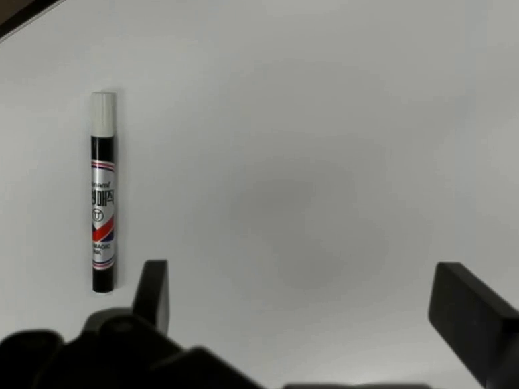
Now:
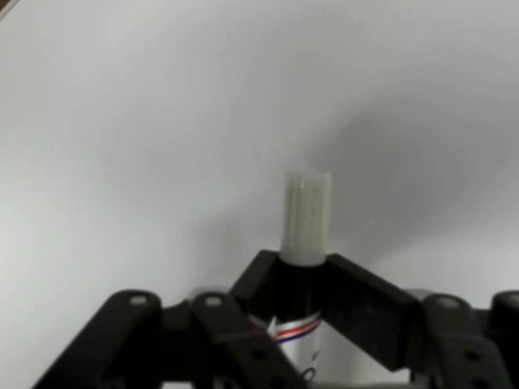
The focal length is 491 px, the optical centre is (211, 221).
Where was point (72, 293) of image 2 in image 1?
out of view
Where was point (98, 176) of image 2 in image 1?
[24, 144]
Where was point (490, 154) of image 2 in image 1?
[229, 172]
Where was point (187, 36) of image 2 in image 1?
[83, 81]
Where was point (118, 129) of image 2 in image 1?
[40, 121]
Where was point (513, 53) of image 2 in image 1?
[242, 124]
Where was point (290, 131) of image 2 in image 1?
[130, 140]
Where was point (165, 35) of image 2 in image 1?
[72, 78]
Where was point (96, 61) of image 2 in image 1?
[33, 83]
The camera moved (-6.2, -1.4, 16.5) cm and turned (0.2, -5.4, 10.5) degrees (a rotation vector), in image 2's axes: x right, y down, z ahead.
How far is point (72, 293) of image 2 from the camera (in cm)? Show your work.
Match in image 1: out of view, so can't triangulate
Estimated depth ≈ 21.2 cm
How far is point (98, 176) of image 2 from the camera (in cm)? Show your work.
Match in image 1: (24, 144)
Lens distortion: small
With the camera's turn undone = (24, 144) rotated by (-0.2, 5.4, -10.5) degrees = (65, 178)
Disparity in x = 65 - 98 = -33 px
Pixels from centre = 65 - 211 = -146 px
Depth = (focal length · move right - pixels from centre · move ahead) / disparity = (491 · (-6.2) - (-146) · 16.5) / (-33) = (-3044.2 - (-2409)) / (-33) = -635.2 / (-33) = 19.2 cm
